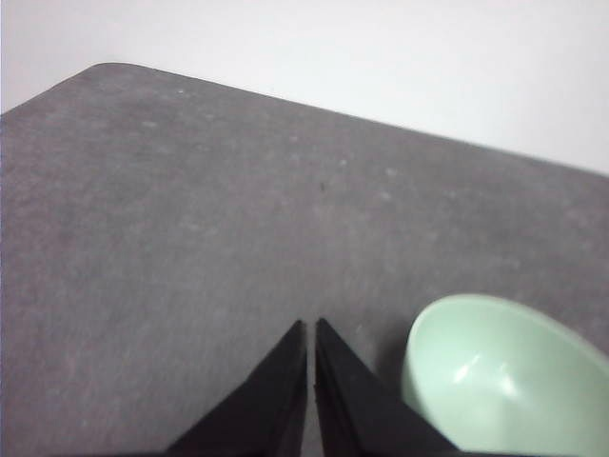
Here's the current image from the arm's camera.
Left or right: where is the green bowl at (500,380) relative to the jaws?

right

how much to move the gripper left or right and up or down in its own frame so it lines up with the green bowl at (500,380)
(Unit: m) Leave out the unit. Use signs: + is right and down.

0.126, 0.127

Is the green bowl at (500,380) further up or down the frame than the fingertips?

down

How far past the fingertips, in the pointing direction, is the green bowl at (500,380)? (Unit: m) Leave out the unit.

0.133

